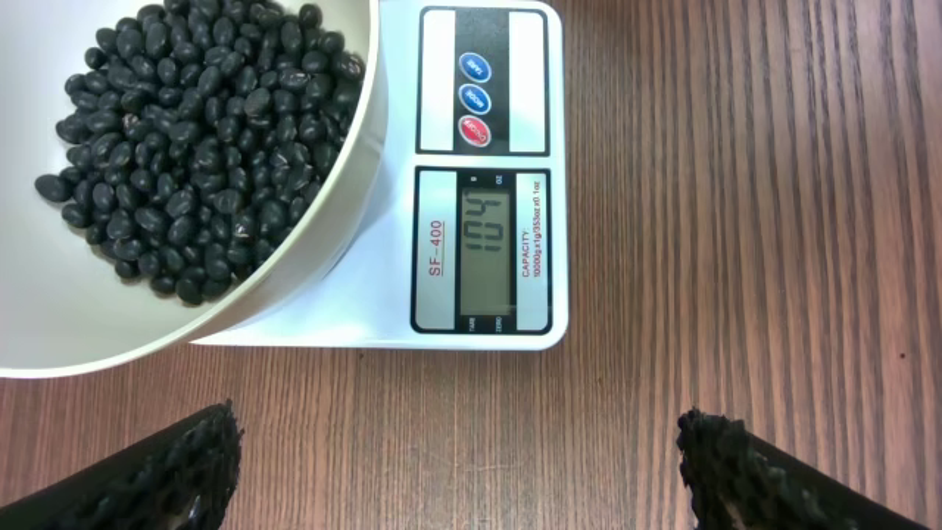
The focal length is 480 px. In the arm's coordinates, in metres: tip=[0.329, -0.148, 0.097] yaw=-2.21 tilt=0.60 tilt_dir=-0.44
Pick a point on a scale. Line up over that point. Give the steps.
Scale: at (446, 280)
Where the gripper would land: (504, 380)
Offset right in the picture ~ -0.022 m
Offset up in the picture ~ 0.041 m
Picture right, in the arm's axes = (cos(yaw), sin(yaw)) = (cos(-2.21), sin(-2.21)) = (-0.597, -0.803)
Picture up, in the arm's axes = (-sin(yaw), cos(yaw)) = (0.803, -0.597)
Move = offset right * picture right + offset up * picture up = -0.022 * (-0.597, -0.803) + 0.041 * (0.803, -0.597) = (0.046, -0.007) m
New position = tip + move = (0.329, -0.148) + (0.046, -0.007) = (0.375, -0.155) m
Length of the move = sqrt(0.046**2 + (-0.007)**2) = 0.047 m
Lined up already (within 0.02 m)? 0.047 >= 0.02, so no
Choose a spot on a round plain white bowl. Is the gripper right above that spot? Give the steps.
Round plain white bowl: at (83, 323)
Where the gripper would land: (504, 380)
Offset right in the picture ~ -0.135 m
Offset up in the picture ~ 0.022 m
Picture right, in the arm's axes = (cos(yaw), sin(yaw)) = (cos(-2.21), sin(-2.21)) = (-0.597, -0.803)
Picture up, in the arm's axes = (-sin(yaw), cos(yaw)) = (0.803, -0.597)
Move = offset right * picture right + offset up * picture up = -0.135 * (-0.597, -0.803) + 0.022 * (0.803, -0.597) = (0.098, 0.095) m
New position = tip + move = (0.329, -0.148) + (0.098, 0.095) = (0.427, -0.053) m
Length of the move = sqrt(0.098**2 + 0.095**2) = 0.136 m
Lined up (within 0.02 m)? 0.136 >= 0.02, so no
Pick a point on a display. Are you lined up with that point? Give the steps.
Display: at (486, 203)
Where the gripper would land: (504, 380)
Offset right in the picture ~ -0.006 m
Offset up in the picture ~ 0.072 m
Picture right, in the arm's axes = (cos(yaw), sin(yaw)) = (cos(-2.21), sin(-2.21)) = (-0.597, -0.803)
Picture up, in the arm's axes = (-sin(yaw), cos(yaw)) = (0.803, -0.597)
Move = offset right * picture right + offset up * picture up = -0.006 * (-0.597, -0.803) + 0.072 * (0.803, -0.597) = (0.061, -0.038) m
New position = tip + move = (0.329, -0.148) + (0.061, -0.038) = (0.390, -0.186) m
Length of the move = sqrt(0.061**2 + (-0.038)**2) = 0.072 m
Lined up (within 0.02 m)? 0.072 >= 0.02, so no
